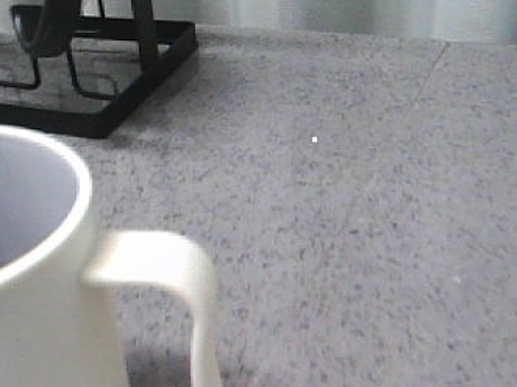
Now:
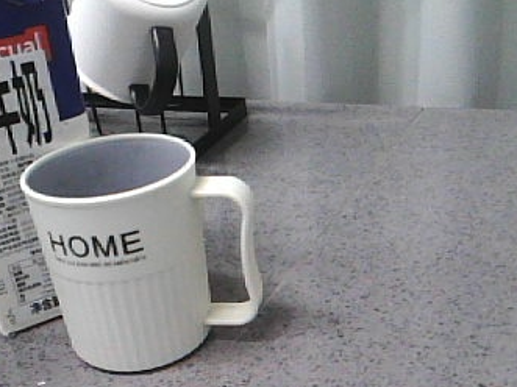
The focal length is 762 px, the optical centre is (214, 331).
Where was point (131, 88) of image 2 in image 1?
[15, 11]
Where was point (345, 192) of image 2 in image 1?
[351, 185]
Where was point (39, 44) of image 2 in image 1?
out of view
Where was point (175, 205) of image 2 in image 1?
[47, 309]
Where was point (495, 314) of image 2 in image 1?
out of view
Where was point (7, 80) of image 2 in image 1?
out of view
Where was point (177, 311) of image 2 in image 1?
out of view
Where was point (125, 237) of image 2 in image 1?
out of view
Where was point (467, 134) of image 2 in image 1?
out of view
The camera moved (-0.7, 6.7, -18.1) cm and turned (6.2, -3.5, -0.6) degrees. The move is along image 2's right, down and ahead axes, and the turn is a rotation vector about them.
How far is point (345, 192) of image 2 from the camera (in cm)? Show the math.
In image 1: (351, 185)
Lens distortion: small
Corrected for the turn = (351, 185) rotated by (-6.2, 3.5, 0.6) degrees = (398, 269)
Disparity in y = 269 - 192 = 77 px
Pixels from centre = 269 - 331 = -62 px
Depth = (focal length · move down - pixels from centre · move ahead) / disparity = (762 · 6.7 - (-62) · (-18.1)) / 77 = (5105.4 - 1122.2) / 77 = 3983.2 / 77 = 51.7 cm
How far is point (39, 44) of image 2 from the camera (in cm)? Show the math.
In image 1: out of view, so can't triangulate
Estimated depth ≈ 36.1 cm
